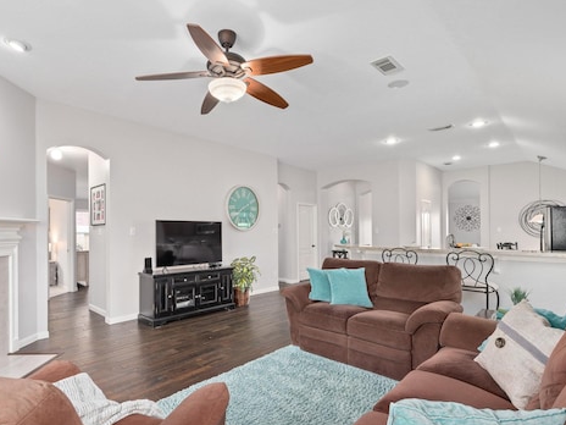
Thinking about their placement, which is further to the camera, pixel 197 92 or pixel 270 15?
pixel 197 92

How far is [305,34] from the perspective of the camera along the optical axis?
2.62 meters

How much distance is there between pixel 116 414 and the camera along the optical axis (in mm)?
1252

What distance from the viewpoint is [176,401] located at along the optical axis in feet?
7.13

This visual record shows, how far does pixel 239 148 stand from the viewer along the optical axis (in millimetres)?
5934

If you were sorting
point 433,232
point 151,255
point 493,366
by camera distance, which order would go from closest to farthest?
1. point 493,366
2. point 151,255
3. point 433,232

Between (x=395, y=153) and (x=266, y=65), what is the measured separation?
15.9 feet

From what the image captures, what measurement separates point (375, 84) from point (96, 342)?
13.7ft

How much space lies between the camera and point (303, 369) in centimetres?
274

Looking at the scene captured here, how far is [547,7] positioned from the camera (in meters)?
2.14

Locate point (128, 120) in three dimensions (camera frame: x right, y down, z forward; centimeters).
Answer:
(-216, -127, 437)

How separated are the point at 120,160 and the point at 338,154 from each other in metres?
4.13

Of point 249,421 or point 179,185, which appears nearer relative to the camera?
point 249,421

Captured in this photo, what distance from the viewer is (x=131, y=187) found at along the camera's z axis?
4371 mm

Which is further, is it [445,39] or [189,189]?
[189,189]

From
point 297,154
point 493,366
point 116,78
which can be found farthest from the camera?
point 297,154

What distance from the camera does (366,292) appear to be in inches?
128

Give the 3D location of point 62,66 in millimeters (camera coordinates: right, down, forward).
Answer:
(-2080, -1365, 2929)

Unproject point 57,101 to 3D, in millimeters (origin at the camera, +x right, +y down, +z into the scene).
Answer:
(-2695, -1310, 3687)

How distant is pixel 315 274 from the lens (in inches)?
132

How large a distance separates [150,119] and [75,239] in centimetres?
386

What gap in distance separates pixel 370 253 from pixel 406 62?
2.82 metres

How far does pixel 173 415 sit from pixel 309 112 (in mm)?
3935
